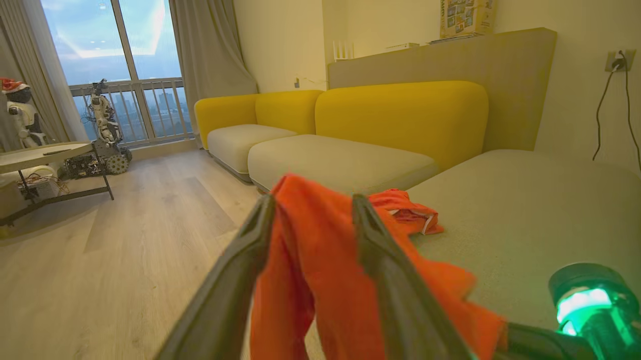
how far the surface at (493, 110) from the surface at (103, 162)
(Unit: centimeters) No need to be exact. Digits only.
332

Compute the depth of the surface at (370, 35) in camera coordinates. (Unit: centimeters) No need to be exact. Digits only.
206

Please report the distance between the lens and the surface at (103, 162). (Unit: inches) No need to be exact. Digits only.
96

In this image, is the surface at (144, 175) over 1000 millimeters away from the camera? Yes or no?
Yes.

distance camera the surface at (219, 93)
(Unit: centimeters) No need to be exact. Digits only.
328

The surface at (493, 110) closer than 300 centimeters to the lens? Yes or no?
Yes.

